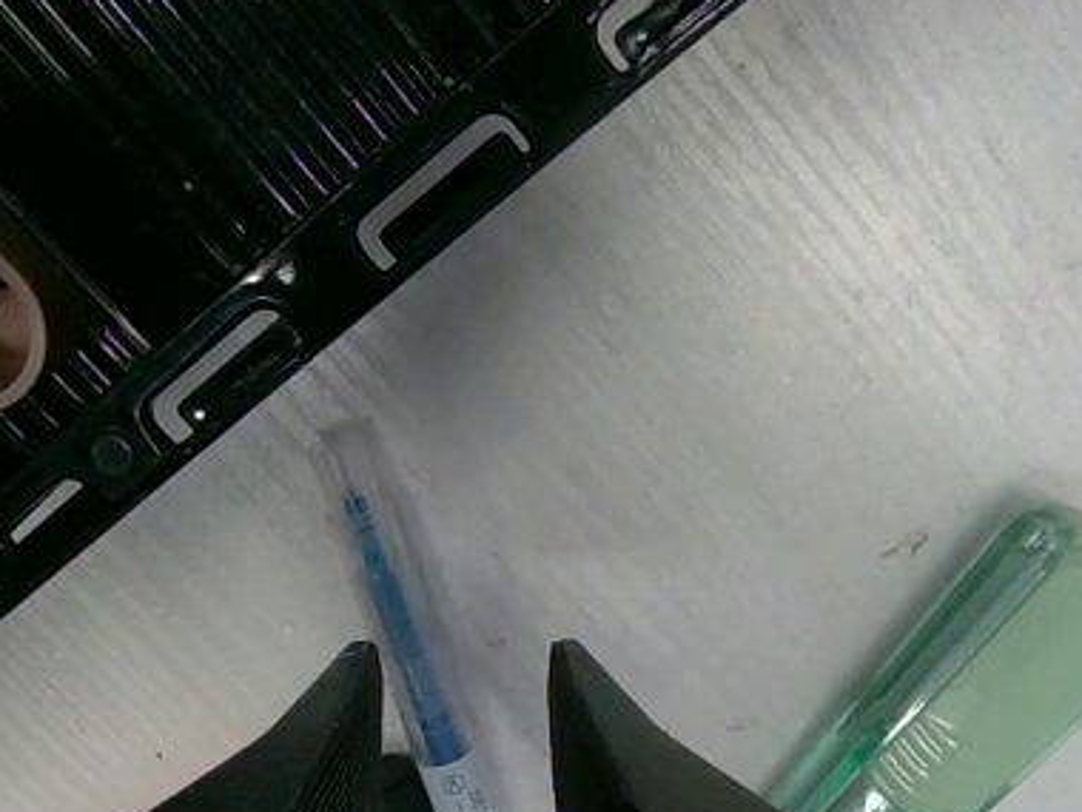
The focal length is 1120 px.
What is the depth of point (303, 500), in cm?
16.5
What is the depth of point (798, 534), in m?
0.164
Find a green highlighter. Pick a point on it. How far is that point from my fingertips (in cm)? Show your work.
Where the fingertips would meet: at (464, 640), depth ~ 14.9 cm
Green highlighter: at (1057, 616), depth ~ 15.4 cm
Forward = object depth - fingertip depth = 15.4 - 14.9 = 0.5 cm
Right of the fingertips ~ 8.2 cm
Down from the fingertips ~ -0.2 cm
Total distance = sqrt(forward**2 + right**2 + down**2) = sqrt(0.5**2 + 8.2**2 + (-0.2)**2) = 8.2 cm
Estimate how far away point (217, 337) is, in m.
0.105
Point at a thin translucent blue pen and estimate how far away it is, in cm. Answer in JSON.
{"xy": [400, 599], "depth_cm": 16.8}
